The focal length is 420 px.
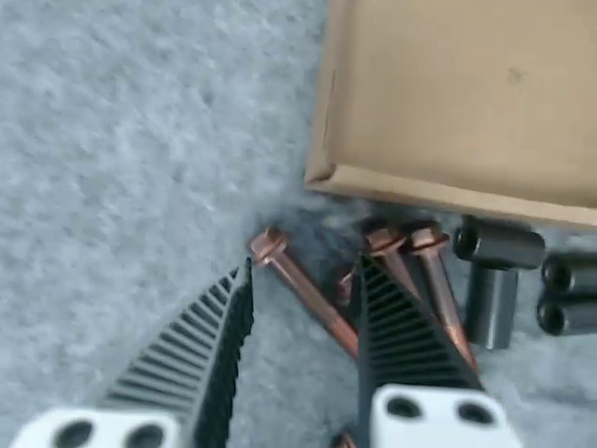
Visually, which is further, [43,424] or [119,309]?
[119,309]

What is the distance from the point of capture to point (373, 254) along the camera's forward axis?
0.163 m

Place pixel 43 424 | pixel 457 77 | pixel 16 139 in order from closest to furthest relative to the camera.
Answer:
pixel 43 424 < pixel 16 139 < pixel 457 77

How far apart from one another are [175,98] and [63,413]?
0.396 ft

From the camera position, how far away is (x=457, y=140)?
0.183m

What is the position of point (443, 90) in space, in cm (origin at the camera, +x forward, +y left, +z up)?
(18.2, -6.3, 5.8)

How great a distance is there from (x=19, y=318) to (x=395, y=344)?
0.437 feet

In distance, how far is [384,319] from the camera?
10.4cm

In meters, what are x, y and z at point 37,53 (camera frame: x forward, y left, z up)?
(0.153, 0.095, 0.062)

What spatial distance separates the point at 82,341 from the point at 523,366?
0.599ft

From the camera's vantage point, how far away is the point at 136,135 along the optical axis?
0.159 metres

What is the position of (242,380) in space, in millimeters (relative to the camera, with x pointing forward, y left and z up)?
(165, 21, -61)

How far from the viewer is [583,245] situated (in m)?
0.194

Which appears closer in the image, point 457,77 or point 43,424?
point 43,424

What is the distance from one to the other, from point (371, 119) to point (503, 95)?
0.063 meters

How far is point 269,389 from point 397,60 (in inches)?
5.71

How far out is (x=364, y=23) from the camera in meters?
0.175

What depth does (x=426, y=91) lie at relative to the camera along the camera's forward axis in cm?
18.0

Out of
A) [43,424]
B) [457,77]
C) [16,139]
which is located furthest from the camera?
[457,77]

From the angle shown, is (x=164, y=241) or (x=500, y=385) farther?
(x=500, y=385)

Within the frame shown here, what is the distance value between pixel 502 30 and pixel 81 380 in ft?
0.737

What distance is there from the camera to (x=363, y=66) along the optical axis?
0.573ft

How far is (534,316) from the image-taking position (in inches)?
7.43
